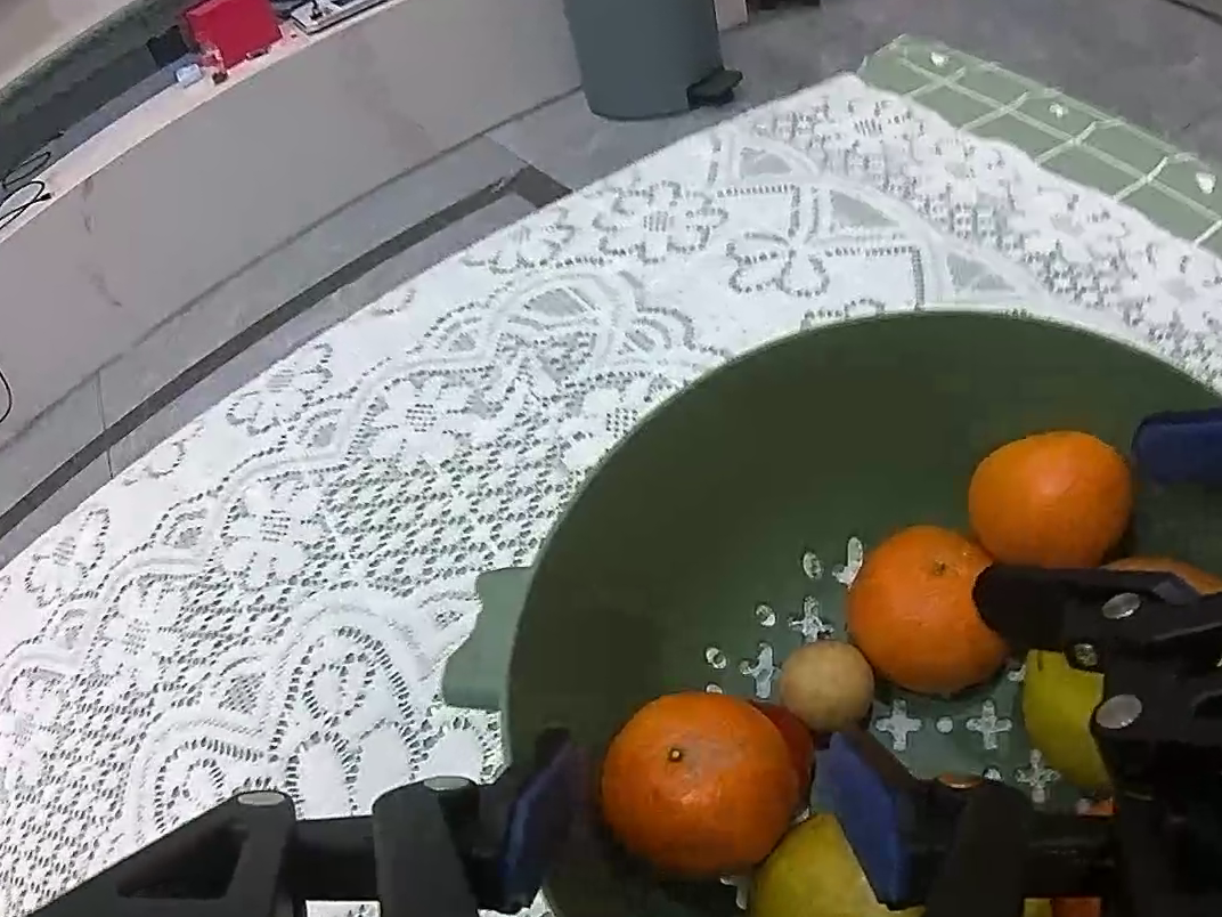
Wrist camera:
Is the green colander on the right-hand or left-hand side of the yellow fruit located at (824,907) in this picture?
left

Looking through the camera, how would the orange located at (693,781) have to move, left/right, up/down and forward/back, to end up at the yellow fruit located at (824,907)?
0.026 m right / 0.024 m down / 0.013 m back

Is the width of the orange located at (693,781) under 0.06 m? Write 1 for yes and 0 for no.
1

